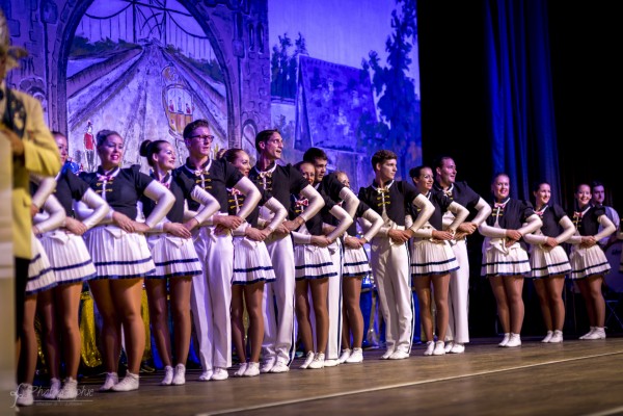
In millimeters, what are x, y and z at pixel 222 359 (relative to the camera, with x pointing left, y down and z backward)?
(572, 974, -6152)

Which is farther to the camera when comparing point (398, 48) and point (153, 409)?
point (398, 48)

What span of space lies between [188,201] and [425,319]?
2.63 metres

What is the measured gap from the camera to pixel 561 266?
9109 mm

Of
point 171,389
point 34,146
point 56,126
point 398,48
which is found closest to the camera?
point 34,146

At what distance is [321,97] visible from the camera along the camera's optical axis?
32.5 feet

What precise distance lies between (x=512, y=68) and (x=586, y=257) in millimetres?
3322

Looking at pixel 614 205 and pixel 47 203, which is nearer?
pixel 47 203

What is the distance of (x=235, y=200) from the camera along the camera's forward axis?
650 centimetres

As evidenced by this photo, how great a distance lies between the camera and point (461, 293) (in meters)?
8.27

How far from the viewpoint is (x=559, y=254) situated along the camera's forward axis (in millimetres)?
9141

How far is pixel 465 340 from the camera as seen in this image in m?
8.12

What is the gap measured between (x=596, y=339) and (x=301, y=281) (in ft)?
12.3

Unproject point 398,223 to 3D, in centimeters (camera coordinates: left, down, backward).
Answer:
(-69, 12, -765)

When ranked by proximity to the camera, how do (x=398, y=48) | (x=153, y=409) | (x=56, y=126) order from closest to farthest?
1. (x=153, y=409)
2. (x=56, y=126)
3. (x=398, y=48)

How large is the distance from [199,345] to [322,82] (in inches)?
176

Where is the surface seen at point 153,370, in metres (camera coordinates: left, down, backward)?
(1.26, 1.29, -7.57)

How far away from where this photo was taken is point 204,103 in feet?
28.5

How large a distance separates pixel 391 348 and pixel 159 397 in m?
3.14

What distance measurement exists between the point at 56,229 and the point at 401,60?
21.5 ft

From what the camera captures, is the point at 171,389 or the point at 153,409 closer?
the point at 153,409

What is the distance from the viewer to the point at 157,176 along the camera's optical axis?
6.04m

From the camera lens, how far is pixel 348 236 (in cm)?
760
